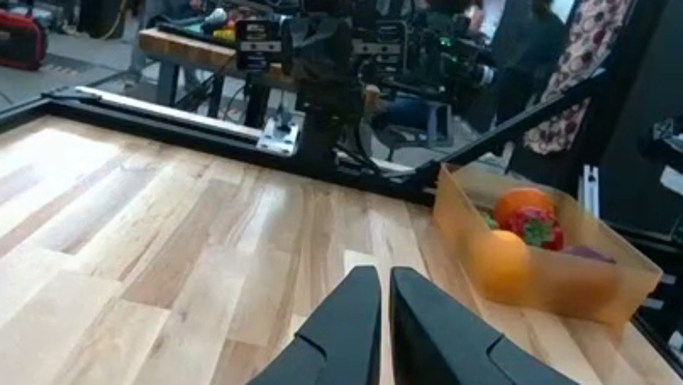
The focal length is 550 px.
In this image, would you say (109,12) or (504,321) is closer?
(504,321)

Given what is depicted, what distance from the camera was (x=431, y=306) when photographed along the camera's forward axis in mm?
86

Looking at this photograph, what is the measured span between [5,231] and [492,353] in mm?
473

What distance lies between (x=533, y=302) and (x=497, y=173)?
10.19 inches

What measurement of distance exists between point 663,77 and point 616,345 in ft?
9.875

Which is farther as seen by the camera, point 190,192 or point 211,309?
point 190,192

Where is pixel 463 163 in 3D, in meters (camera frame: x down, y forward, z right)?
(-0.040, 0.765, 0.169)

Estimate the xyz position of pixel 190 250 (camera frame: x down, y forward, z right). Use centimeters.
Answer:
(5.2, 49.2, -13.6)

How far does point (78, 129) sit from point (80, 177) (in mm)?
158

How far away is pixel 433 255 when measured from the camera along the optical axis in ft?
2.044

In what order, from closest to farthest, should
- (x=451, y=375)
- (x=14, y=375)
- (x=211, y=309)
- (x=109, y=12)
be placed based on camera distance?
(x=451, y=375), (x=14, y=375), (x=211, y=309), (x=109, y=12)

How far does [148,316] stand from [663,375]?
45.1cm

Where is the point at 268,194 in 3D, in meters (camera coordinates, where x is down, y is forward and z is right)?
(0.002, 0.665, -0.088)

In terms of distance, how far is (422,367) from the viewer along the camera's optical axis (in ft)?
0.256

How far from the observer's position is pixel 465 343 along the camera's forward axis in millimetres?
73

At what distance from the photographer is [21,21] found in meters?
3.812

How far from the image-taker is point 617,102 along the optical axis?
2.409 ft

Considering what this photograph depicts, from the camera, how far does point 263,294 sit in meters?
0.456

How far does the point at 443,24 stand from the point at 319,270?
180.3 cm

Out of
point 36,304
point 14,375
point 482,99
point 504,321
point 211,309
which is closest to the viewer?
point 14,375

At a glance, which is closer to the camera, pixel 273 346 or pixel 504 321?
pixel 273 346

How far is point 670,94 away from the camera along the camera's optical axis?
2.972 metres

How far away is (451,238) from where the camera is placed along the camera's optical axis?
25.84 inches
